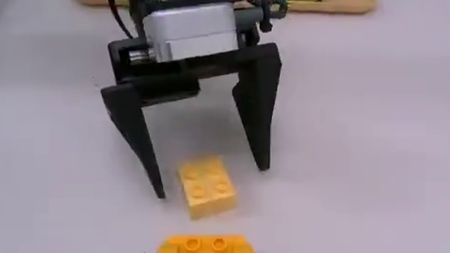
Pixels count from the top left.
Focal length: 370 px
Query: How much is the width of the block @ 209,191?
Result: 33 mm
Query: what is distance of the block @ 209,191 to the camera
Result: 254 mm
